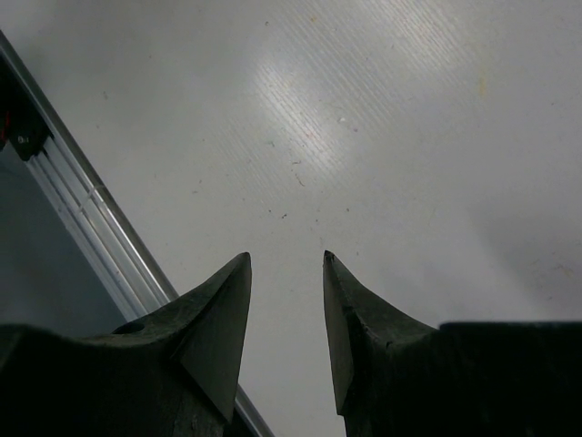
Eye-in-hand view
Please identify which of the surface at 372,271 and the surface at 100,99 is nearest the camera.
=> The surface at 372,271.
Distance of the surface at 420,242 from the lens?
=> 28.9 centimetres.
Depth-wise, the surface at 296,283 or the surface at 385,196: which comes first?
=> The surface at 385,196.
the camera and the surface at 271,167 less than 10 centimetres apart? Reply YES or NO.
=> NO.
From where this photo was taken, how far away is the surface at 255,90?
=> 32.6 centimetres.
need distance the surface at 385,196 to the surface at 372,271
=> 6.8 centimetres.
